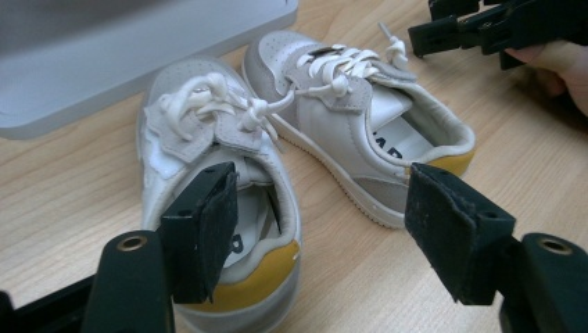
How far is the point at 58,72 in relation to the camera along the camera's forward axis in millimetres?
200

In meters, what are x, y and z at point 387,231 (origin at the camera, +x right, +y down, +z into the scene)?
(0.056, 0.039, 0.181)

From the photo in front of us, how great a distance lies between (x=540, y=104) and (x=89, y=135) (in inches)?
13.64

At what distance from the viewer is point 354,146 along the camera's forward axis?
0.15m

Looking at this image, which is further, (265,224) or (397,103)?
(397,103)

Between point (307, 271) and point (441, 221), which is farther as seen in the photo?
point (307, 271)

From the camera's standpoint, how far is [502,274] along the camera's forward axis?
67 millimetres

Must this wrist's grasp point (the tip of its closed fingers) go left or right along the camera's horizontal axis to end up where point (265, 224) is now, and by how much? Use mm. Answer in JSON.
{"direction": "left", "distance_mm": 23}

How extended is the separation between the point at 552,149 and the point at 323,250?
0.659ft

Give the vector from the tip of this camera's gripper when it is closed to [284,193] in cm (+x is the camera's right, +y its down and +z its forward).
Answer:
(-1.3, 0.3, 0.7)

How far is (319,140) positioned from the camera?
0.17 m

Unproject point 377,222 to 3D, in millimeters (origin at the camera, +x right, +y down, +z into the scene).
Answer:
(50, 33, 179)

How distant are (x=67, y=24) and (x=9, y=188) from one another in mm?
131

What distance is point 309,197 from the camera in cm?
18.6

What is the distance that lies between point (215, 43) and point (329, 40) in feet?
0.32

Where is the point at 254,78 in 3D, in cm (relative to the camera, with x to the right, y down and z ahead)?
(-2.5, -5.6, 19.1)

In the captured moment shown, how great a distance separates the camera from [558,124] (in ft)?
0.80

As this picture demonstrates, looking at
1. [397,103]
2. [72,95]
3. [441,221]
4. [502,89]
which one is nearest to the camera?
[441,221]

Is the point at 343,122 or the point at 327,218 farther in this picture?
the point at 327,218

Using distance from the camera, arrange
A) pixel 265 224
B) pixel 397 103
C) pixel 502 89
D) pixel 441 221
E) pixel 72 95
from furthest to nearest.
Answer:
pixel 502 89
pixel 72 95
pixel 397 103
pixel 265 224
pixel 441 221

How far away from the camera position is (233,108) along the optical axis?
12.6 centimetres

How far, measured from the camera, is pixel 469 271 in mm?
70

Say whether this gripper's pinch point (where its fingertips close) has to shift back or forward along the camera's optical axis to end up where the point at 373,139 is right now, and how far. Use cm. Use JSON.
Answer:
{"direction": "forward", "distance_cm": 3.1}

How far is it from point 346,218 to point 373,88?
0.08 metres

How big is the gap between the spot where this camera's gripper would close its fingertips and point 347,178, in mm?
60

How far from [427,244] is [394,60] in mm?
106

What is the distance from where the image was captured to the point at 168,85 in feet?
0.53
